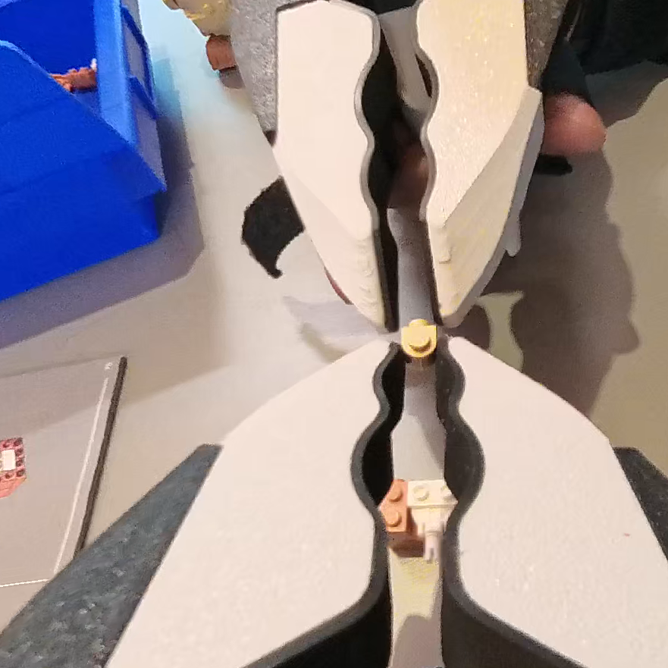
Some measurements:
depth at the tan brick at <418, 341> = 12.9 cm
depth at the point at <152, 553> = 7.8 cm
depth at the point at <164, 269> = 30.4 cm
